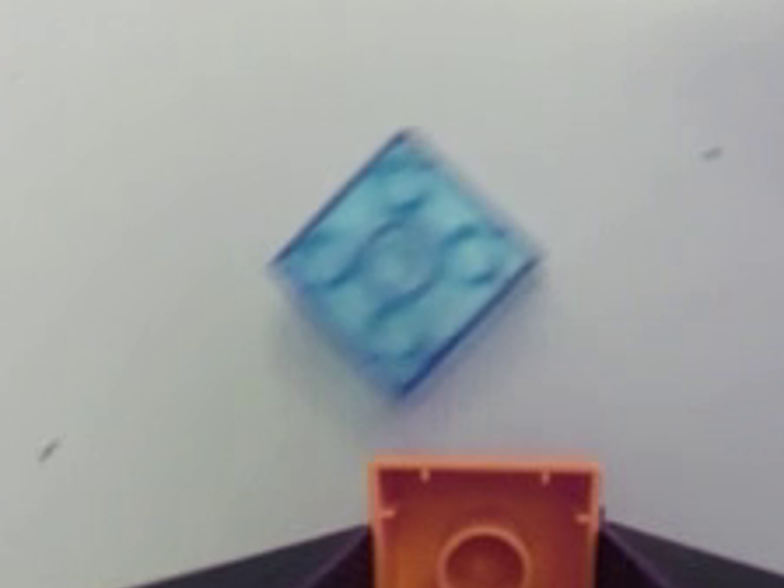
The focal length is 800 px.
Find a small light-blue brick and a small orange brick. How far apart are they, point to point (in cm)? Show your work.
Small light-blue brick: at (404, 260), depth ≈ 12.2 cm
Small orange brick: at (484, 565), depth ≈ 10.9 cm
Gap in the image plane ≈ 4.5 cm
Depth gap = 12.2 − 10.9 = 1.3 cm
Total distance = √(gap in the image plane² + depth gap²) = √(4.5² + 1.3²) = 4.7 cm
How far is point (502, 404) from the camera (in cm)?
13.7
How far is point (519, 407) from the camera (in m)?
0.137
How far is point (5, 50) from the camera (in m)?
0.152
